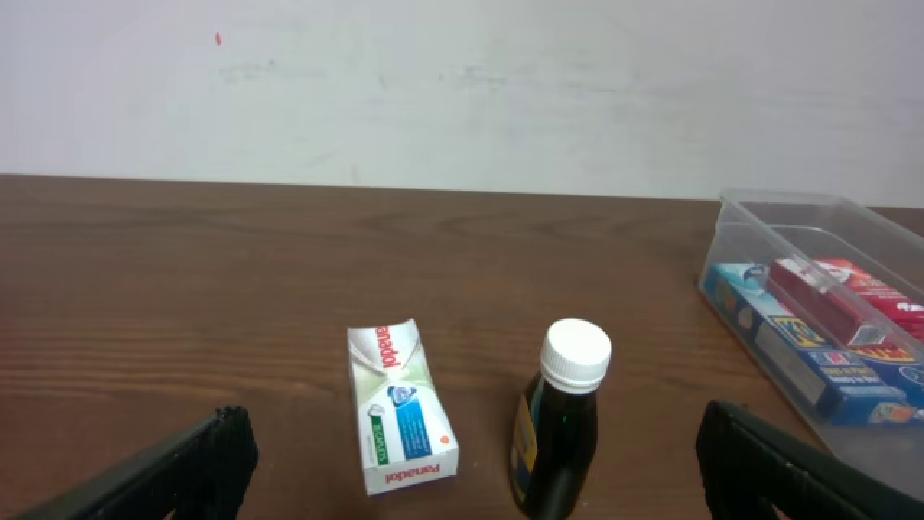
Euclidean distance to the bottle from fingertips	0.143 m
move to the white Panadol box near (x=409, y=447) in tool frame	left by 0.029 m, down by 0.125 m and forward by 0.108 m
